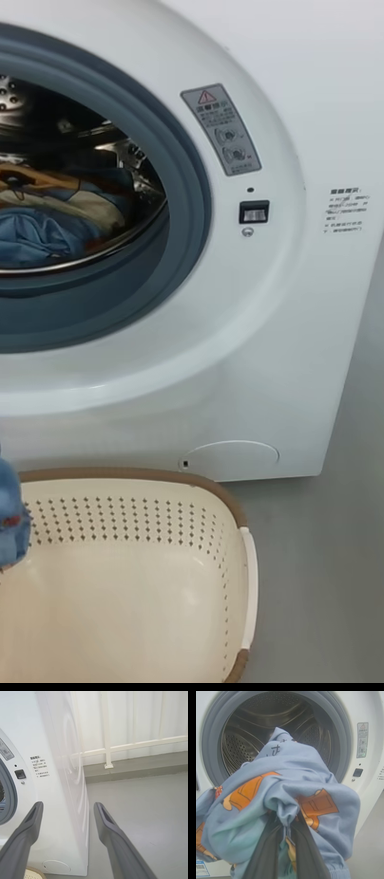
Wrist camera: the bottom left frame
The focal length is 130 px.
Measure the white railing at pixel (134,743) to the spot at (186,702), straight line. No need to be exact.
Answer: 41 centimeters.
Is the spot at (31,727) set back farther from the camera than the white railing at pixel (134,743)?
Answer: No.
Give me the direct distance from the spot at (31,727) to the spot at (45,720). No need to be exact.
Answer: 3 centimeters.
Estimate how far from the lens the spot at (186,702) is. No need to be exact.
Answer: 94 centimeters.
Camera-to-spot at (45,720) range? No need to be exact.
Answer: 21 centimeters.
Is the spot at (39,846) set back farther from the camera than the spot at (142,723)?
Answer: No.
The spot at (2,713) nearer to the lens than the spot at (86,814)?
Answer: Yes.
